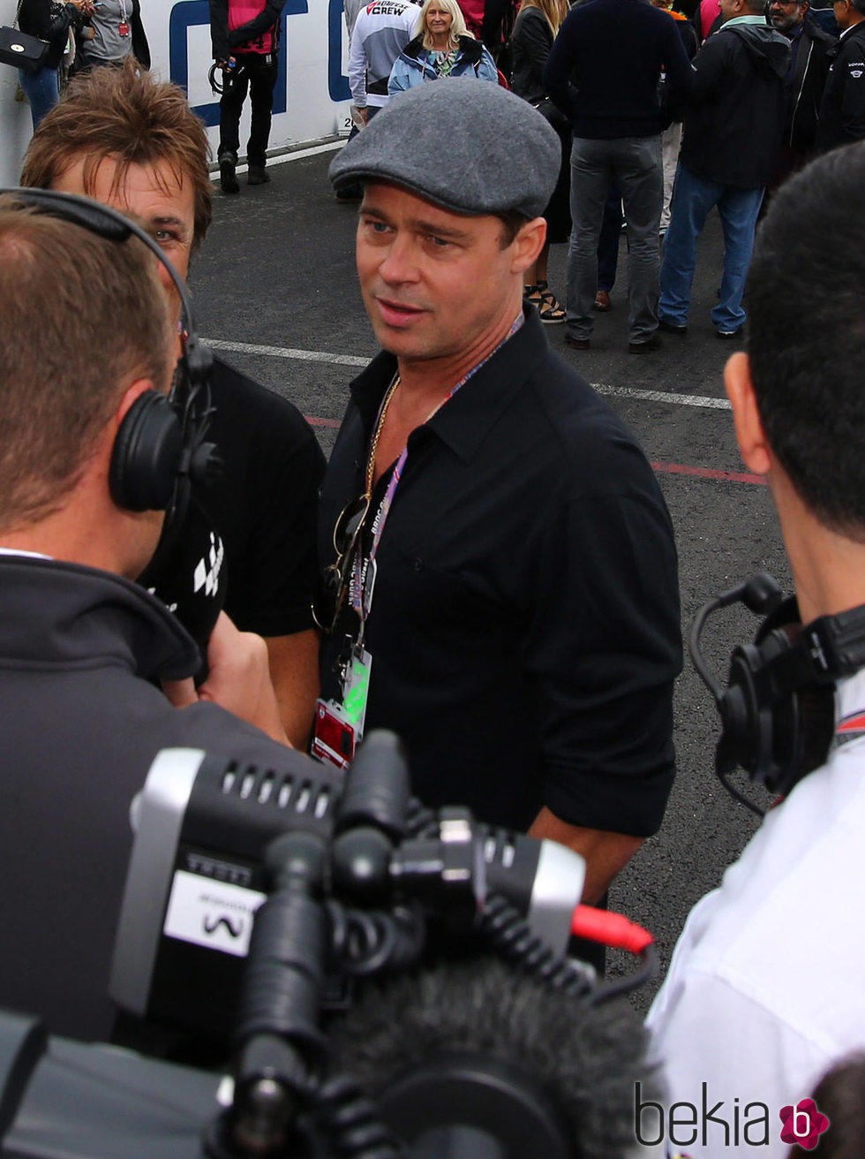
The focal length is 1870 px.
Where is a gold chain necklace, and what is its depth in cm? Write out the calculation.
Position in the image: (379, 435)
Edges: (367, 495), (397, 374)
Apparent size = √((397 - 367)² + (495 - 374)²) = 125 px
Actual size ≈ 13.7 cm
Distance = focal length × actual size / apparent size = 1870 × 13.7 / 125 = 205.0 cm
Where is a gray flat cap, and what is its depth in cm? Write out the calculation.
Position in the image: (457, 149)
Edges: (351, 140), (560, 156)
Apparent size = √((560 - 351)² + (156 - 140)²) = 210 px
Actual size ≈ 21.4 cm
Distance = focal length × actual size / apparent size = 1870 × 21.4 / 210 = 190.6 cm
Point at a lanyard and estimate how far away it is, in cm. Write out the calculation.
Position in the image: (381, 515)
Edges: (358, 642), (520, 311)
Apparent size = √((520 - 358)² + (642 - 311)²) = 369 px
Actual size ≈ 38.8 cm
Distance = focal length × actual size / apparent size = 1870 × 38.8 / 369 = 196.6 cm
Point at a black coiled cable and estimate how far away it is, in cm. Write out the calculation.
Position in the image: (531, 950)
Edges: (483, 910), (589, 995)
Apparent size = √((589 - 483)² + (995 - 910)²) = 136 px
Actual size ≈ 7.9 cm
Distance = focal length × actual size / apparent size = 1870 × 7.9 / 136 = 108.6 cm
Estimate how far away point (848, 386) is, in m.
1.408
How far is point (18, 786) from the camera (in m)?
1.324
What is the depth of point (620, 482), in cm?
183.9
